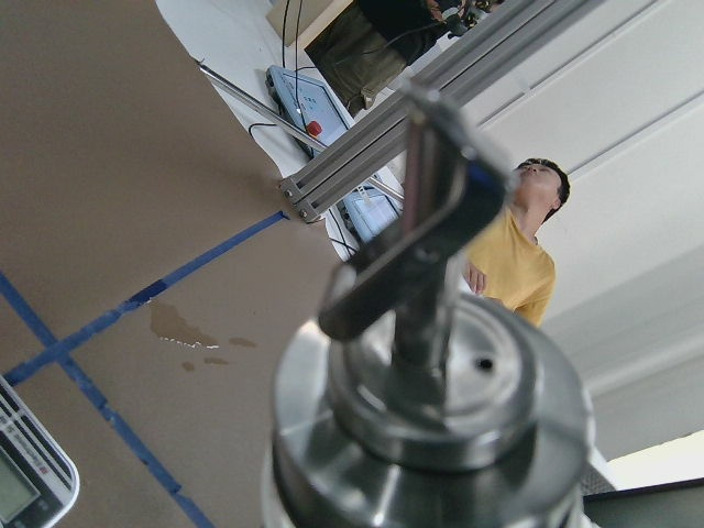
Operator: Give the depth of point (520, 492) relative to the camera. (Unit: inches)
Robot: 4.9 in
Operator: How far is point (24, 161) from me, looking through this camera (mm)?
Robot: 404 mm
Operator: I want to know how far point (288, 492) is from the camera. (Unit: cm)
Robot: 13.9 cm
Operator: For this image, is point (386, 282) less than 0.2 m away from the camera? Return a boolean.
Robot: True
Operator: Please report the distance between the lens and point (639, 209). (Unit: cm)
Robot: 228.6 cm
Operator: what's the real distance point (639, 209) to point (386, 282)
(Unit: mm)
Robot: 2524 mm
